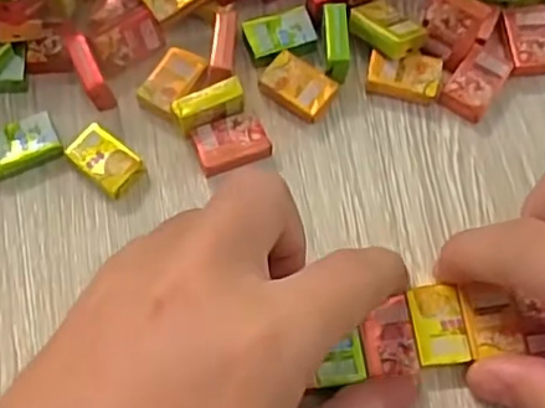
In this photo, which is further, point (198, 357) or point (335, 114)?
point (335, 114)

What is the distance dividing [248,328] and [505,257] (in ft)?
0.258

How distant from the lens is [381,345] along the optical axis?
23.3cm

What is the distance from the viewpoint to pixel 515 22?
279mm

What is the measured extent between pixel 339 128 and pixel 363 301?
9.1 cm

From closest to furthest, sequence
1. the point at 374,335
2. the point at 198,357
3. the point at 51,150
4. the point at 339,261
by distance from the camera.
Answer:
the point at 198,357, the point at 339,261, the point at 374,335, the point at 51,150

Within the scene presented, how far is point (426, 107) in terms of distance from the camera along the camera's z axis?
0.898 ft

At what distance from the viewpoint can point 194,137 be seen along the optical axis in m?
0.260

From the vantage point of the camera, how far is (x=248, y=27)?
0.903 ft

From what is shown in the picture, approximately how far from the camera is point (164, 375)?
6.75 inches

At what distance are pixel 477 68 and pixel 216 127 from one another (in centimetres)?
9.8

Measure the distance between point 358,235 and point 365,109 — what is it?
0.163 feet

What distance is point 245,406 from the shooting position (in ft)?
0.566

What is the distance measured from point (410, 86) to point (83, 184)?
0.407 ft

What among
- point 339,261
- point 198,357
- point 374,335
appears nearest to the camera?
point 198,357

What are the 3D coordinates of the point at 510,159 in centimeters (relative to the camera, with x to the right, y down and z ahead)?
(8.5, -1.6, 26.7)

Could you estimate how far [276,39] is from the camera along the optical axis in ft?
0.897

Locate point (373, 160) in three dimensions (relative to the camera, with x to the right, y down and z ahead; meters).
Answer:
(0.036, -0.016, 0.266)

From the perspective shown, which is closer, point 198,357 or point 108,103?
point 198,357

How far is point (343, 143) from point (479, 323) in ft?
0.259

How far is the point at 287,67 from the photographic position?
270 mm

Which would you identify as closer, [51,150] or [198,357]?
[198,357]

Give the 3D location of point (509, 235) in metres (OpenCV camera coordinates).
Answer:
(0.067, 0.009, 0.212)
